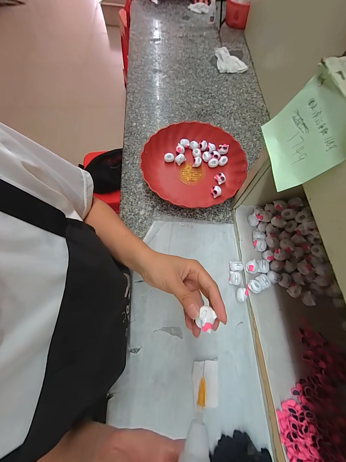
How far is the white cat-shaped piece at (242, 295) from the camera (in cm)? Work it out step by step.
Edge pixels: (241, 287), (241, 302)
True size ≈ 2.9 cm
Apparent size = 302 - 287 = 15 px
Focal length ≈ 180 px
Distance = focal length × true size / apparent size = 180 × 2.9 / 15 = 34.8 cm
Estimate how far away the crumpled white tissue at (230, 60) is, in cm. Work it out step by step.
Edge pixels: (216, 49), (244, 72)
True size ≈ 12.5 cm
Apparent size = √((244 - 216)² + (72 - 49)²) = 36 px
Distance = focal length × true size / apparent size = 180 × 12.5 / 36 = 62.5 cm
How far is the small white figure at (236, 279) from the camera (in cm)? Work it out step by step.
Edge pixels: (235, 271), (235, 286)
True size ≈ 2.9 cm
Apparent size = 286 - 271 = 15 px
Distance = focal length × true size / apparent size = 180 × 2.9 / 15 = 34.8 cm
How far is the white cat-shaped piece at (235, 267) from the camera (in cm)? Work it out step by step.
Edge pixels: (229, 266), (243, 266)
True size ≈ 2.9 cm
Apparent size = 243 - 229 = 14 px
Distance = focal length × true size / apparent size = 180 × 2.9 / 14 = 37.3 cm
